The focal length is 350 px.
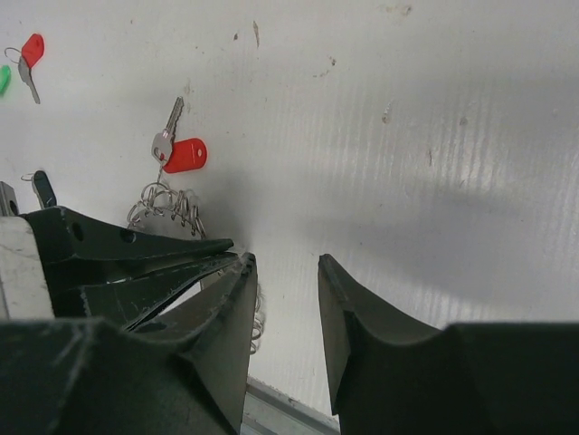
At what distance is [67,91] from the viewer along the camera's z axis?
0.34 m

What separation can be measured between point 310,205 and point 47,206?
0.33 meters

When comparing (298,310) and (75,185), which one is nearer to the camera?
(298,310)

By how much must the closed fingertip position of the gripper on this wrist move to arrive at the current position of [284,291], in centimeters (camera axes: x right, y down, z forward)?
(-0.3, 2.9, 8.0)

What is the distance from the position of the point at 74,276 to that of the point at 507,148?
0.19 m

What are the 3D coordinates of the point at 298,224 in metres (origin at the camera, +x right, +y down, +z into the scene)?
(0.004, 0.003, 0.216)

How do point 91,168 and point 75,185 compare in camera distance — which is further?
point 75,185

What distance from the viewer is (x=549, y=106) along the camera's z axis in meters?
0.14

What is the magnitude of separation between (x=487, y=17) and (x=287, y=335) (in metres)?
0.20

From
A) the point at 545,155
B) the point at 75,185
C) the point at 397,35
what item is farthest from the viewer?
the point at 75,185

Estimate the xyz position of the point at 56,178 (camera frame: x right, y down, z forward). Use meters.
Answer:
(-0.252, -0.044, 0.375)

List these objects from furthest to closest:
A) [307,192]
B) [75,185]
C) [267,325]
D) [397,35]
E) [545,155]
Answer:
[75,185], [267,325], [307,192], [397,35], [545,155]

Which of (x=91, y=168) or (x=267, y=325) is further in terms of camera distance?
(x=91, y=168)

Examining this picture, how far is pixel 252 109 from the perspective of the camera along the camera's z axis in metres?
0.22

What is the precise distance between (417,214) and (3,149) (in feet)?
1.68

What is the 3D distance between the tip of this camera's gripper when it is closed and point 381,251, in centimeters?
6.4

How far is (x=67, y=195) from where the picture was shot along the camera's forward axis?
1.205ft

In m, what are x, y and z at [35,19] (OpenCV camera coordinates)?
(-0.256, -0.201, 0.350)

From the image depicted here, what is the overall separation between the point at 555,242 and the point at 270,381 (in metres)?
0.19

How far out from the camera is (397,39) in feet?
0.55

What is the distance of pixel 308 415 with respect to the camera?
0.774 feet

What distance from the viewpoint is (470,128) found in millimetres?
157

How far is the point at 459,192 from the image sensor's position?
16.4cm

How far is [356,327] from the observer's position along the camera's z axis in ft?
0.25

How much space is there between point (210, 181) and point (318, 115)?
0.10 m

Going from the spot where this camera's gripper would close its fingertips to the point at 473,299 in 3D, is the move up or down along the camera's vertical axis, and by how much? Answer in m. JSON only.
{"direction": "down", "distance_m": 0.020}

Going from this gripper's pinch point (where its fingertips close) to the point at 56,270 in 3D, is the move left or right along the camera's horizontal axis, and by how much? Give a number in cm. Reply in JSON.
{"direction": "left", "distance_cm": 8.7}
